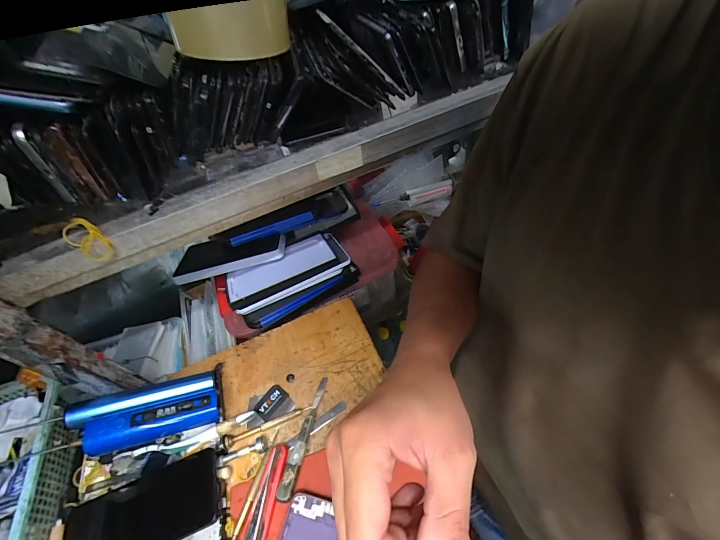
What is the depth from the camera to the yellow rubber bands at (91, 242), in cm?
29.2
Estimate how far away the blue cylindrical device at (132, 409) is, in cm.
38.1
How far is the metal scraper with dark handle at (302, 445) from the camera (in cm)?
37.8
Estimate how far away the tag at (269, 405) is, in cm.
41.0
